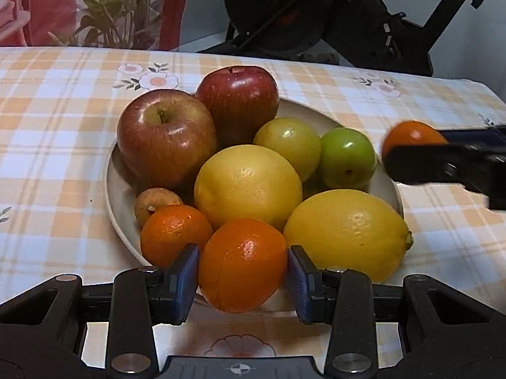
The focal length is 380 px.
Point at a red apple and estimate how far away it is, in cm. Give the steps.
Location: (166, 129)
Edge pixels: (136, 175), (194, 97)
Span in the image = √((194 - 136)² + (175 - 97)²) = 97 px
Physical span ≈ 5.9 cm
Depth = focal length · physical span / span in the image = 380 · 5.9 / 97 = 23.1 cm
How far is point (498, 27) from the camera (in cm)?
104.8
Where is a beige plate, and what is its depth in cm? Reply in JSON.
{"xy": [122, 187], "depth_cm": 22.2}
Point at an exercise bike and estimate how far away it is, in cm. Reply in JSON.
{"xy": [283, 4], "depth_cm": 125.9}
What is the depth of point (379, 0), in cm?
93.4
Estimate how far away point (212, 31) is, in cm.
160.1
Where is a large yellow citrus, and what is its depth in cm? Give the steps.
Location: (247, 180)
Edge pixels: (194, 186), (302, 187)
Span in the image = √((302 - 194)² + (187 - 186)²) = 108 px
Physical span ≈ 5.9 cm
Depth = focal length · physical span / span in the image = 380 · 5.9 / 108 = 20.8 cm
